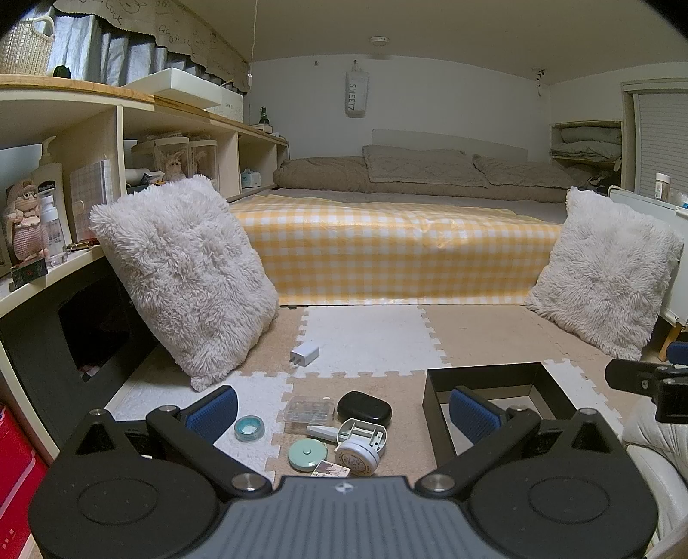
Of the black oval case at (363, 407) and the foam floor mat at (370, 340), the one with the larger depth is the foam floor mat.
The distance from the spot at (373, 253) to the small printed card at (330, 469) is 20.4 inches.
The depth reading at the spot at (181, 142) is 29.6 inches.
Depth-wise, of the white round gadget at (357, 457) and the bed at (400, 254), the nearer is the white round gadget.
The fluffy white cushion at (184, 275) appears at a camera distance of 18.9 inches.
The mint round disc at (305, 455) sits 15.1 inches from the camera.
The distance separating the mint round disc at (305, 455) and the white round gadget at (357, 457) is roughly 3.1 inches.
